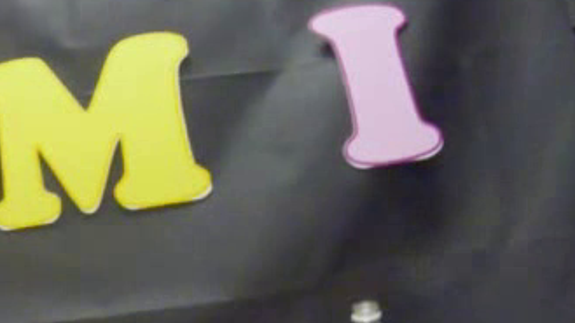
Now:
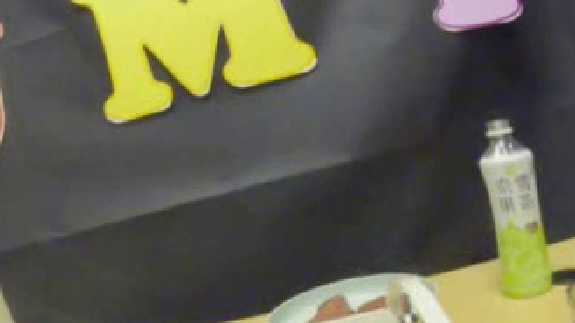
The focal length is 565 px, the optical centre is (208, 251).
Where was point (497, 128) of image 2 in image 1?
[364, 312]
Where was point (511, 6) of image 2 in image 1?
[430, 141]
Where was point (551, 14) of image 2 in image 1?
[476, 147]
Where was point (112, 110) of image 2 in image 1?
[1, 216]
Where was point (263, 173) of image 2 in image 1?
[137, 298]
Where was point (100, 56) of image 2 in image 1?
out of view
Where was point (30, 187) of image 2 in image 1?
out of view
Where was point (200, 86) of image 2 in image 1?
[89, 202]
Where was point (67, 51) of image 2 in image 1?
out of view
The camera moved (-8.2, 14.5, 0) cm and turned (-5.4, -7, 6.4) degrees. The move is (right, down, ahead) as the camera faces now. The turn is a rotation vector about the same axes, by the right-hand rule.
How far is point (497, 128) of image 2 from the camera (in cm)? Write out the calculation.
Same point in image 1: (364, 312)
Lens distortion: too large to triangulate
Depth by eye ≈ 55.2 cm
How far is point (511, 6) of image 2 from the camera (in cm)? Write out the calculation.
Same point in image 1: (430, 141)
Lens distortion: too large to triangulate
Depth by eye ≈ 75.1 cm
